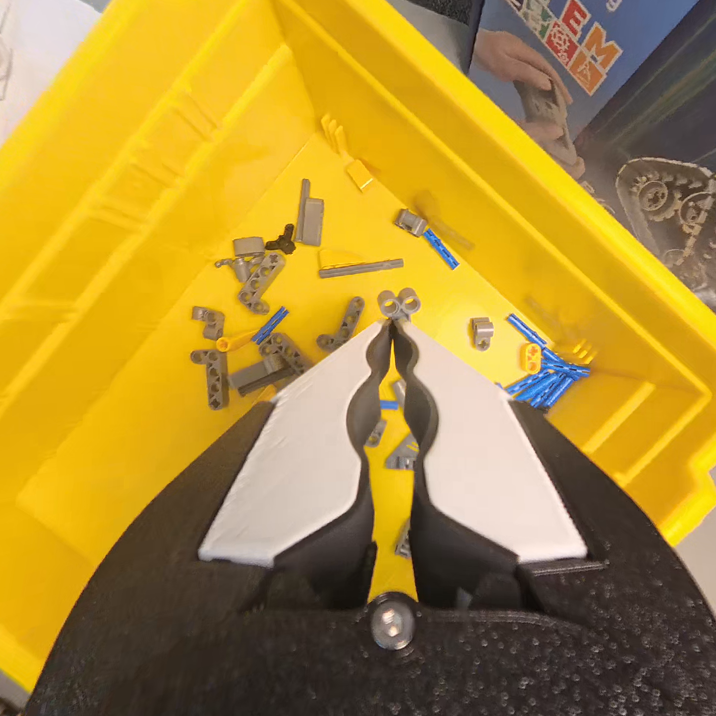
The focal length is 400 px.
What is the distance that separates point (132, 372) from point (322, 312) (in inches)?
4.20

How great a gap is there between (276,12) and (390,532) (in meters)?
0.232

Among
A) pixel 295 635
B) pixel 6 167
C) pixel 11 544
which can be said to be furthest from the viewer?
pixel 11 544

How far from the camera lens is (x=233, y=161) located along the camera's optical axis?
7.07 inches

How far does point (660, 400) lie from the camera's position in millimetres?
143

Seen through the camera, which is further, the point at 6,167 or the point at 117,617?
the point at 6,167

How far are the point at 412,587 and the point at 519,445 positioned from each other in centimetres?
17.7

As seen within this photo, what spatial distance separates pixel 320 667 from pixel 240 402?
0.183 m

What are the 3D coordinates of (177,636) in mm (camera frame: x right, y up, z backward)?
(-23, -37, -56)

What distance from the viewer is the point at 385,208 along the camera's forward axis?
0.677 ft

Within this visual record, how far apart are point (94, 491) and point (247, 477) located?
205mm

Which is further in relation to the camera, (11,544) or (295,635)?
(11,544)

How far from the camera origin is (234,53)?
144 mm

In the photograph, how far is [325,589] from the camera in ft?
0.240

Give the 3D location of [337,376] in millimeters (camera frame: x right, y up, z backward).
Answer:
(-5, -5, -104)

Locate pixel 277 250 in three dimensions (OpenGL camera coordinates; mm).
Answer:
(-40, 54, -214)

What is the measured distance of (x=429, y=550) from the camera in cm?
7.3

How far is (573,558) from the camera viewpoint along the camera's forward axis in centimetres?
6.0

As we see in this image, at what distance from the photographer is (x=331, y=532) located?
0.220ft

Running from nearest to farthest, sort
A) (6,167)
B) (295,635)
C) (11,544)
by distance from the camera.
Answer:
(295,635) → (6,167) → (11,544)

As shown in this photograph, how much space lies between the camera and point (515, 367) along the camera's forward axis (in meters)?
0.204

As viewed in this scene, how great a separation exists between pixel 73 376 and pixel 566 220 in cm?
21.7
